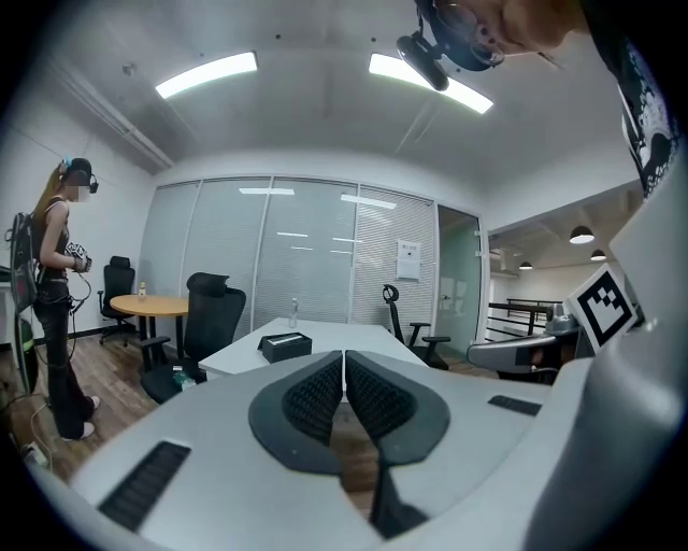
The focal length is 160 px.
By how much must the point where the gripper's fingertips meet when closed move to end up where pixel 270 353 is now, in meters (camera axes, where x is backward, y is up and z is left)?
(-0.504, -0.285, 0.308)

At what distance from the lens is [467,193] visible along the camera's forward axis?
210.6 cm

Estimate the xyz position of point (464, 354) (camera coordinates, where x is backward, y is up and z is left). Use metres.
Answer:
(-2.035, -1.278, -1.947)

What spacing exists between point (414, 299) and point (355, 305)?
743 mm

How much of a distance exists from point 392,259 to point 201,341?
198.8cm

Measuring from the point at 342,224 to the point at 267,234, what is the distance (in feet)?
2.883

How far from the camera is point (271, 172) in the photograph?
180.2 cm

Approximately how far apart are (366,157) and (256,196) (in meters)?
1.549

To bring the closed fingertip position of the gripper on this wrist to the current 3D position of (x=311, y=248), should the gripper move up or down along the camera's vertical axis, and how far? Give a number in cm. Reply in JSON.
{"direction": "up", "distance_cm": 34.1}

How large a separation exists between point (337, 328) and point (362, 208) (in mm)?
1416

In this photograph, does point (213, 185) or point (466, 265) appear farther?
point (466, 265)

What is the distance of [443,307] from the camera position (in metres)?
2.016

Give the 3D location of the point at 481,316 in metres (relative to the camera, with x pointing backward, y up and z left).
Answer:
(-1.979, -0.661, -2.129)

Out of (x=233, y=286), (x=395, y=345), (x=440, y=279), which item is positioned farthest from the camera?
(x=440, y=279)

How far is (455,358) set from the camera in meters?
2.043

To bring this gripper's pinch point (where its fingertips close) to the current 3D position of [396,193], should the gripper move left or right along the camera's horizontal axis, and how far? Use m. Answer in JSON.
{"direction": "right", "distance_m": 0.714}

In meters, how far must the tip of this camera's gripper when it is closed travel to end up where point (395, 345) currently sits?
0.988

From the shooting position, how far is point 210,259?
5.403ft

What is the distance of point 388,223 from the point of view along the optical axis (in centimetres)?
190.6

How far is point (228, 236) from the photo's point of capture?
1692 millimetres

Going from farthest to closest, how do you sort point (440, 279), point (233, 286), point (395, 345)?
point (440, 279)
point (233, 286)
point (395, 345)

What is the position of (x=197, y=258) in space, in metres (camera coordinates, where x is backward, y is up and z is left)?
(-1.625, 0.185, 1.792)

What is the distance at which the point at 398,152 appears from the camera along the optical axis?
2.002m

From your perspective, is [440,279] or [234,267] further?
[440,279]

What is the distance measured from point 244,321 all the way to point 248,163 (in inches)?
81.36

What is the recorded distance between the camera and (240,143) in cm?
178.1
